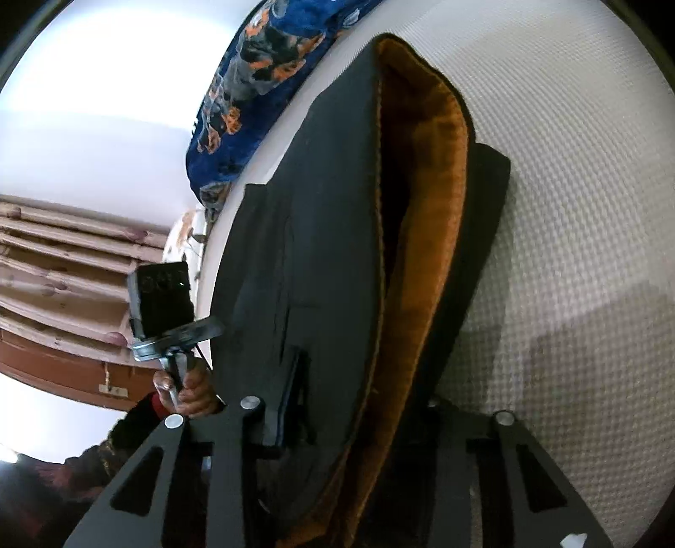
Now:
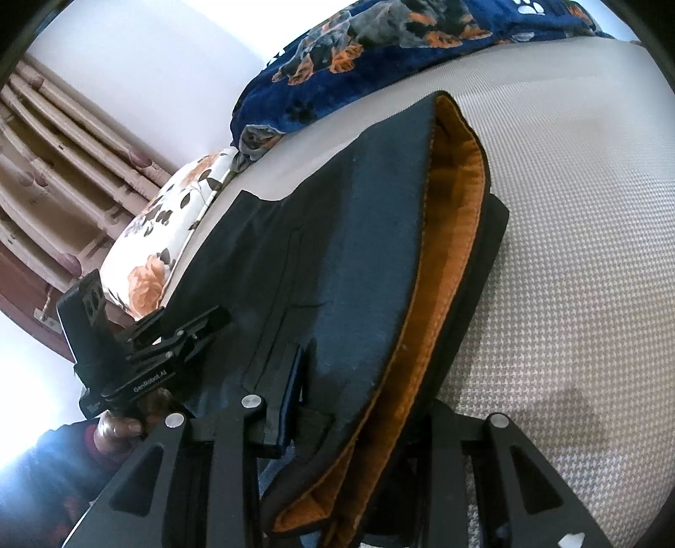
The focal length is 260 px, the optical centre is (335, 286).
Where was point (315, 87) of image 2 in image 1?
[227, 149]
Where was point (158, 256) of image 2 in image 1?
hidden
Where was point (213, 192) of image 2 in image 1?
[201, 244]
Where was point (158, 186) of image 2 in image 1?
[161, 248]
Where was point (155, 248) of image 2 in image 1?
hidden
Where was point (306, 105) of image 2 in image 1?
[230, 162]
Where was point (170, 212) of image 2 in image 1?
hidden
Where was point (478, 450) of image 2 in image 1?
on the gripper
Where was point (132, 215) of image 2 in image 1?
hidden
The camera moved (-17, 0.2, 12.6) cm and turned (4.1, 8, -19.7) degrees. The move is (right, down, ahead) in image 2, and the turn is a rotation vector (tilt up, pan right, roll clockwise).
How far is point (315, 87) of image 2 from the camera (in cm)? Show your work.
In image 1: (227, 149)
Lens distortion: too large to triangulate
Depth by eye ≈ 38.4 cm
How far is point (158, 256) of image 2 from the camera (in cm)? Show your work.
In image 1: hidden, so can't triangulate
Depth by eye ≈ 56.6 cm
